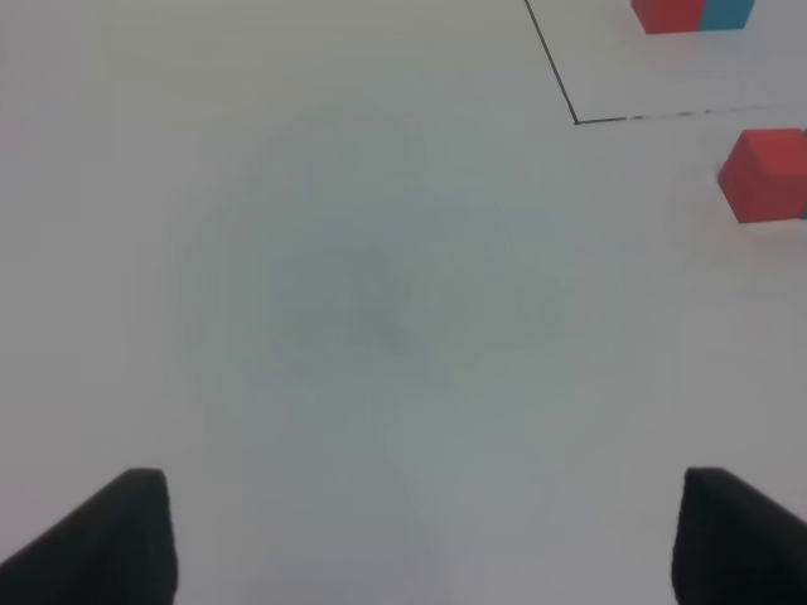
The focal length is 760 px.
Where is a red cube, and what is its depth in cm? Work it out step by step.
Location: (766, 175)
Edges: (762, 129), (762, 222)
Span in the image = 222 − 129 = 93 px
Real span ≈ 5.7 cm
Depth = focal length × real span ÷ span in the image = 760 × 5.7 ÷ 93 = 46.6 cm
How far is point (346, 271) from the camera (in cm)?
45.3
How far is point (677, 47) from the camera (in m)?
0.60
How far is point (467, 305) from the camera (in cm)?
43.8
